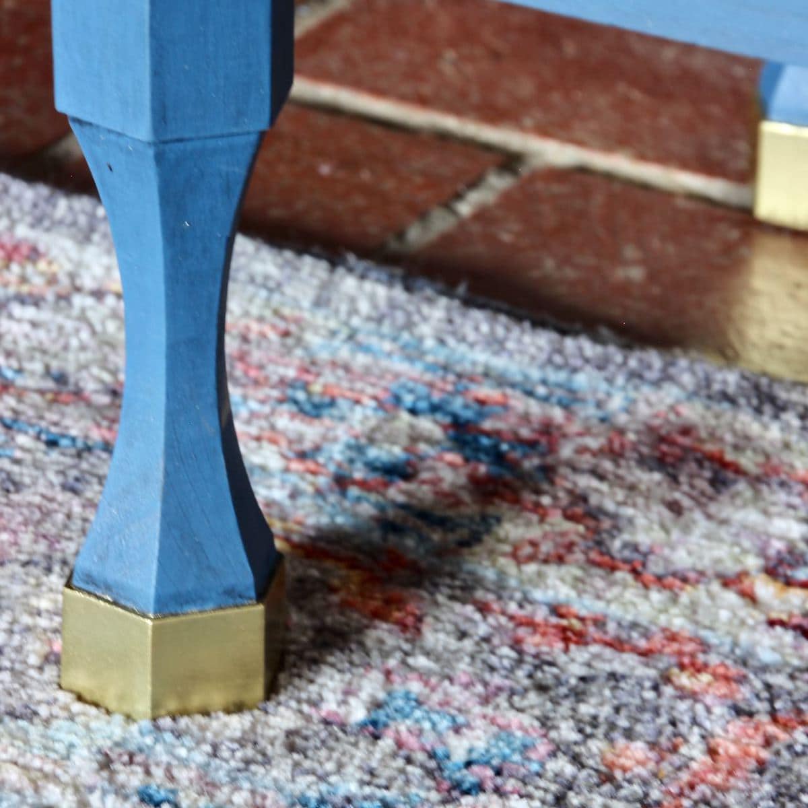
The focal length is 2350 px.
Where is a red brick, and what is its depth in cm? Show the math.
Pixel: (351, 180)
Edge pixels: (249, 190), (498, 161)
Apparent size = √((498 - 249)² + (190 - 161)²) = 251 px
True size ≈ 9.6 cm
Depth = focal length · true size / apparent size = 2350 · 9.6 / 251 = 89.9 cm
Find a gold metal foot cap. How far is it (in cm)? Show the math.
Pixel: (171, 654)
Edge pixels: (61, 658), (281, 650)
Apparent size = √((281 - 61)² + (658 - 650)²) = 220 px
True size ≈ 5.1 cm
Depth = focal length · true size / apparent size = 2350 · 5.1 / 220 = 54.5 cm
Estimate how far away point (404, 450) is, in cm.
68.3
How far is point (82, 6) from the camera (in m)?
0.48
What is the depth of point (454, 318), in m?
0.76
